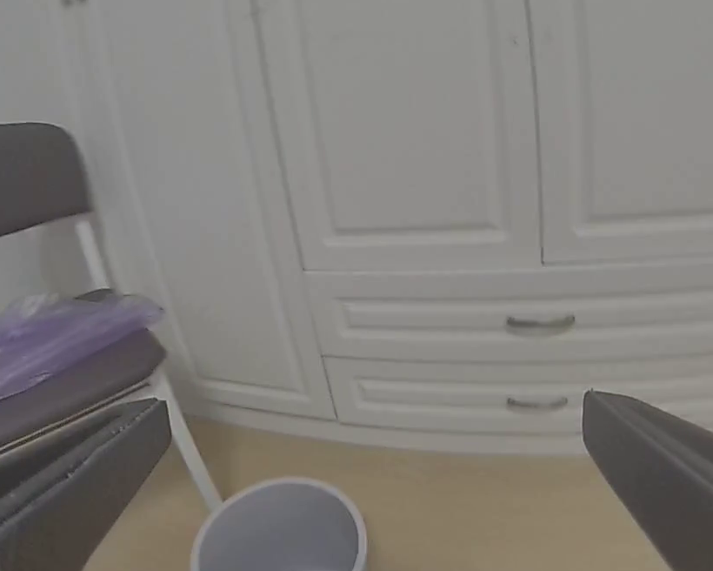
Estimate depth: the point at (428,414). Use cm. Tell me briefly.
Roughly 89.1 centimeters from the viewpoint.

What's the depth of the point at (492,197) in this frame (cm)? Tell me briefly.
Depth: 63.8 centimeters.

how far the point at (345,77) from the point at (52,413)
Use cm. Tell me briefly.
Straight line: 62.1 centimeters.

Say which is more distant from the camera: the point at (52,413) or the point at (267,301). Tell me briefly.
The point at (267,301) is deeper.

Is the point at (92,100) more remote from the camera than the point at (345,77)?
yes

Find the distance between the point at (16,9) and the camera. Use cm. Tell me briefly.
That's 71.7 centimeters.

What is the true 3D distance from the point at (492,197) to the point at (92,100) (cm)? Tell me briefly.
Around 77.2 centimeters.

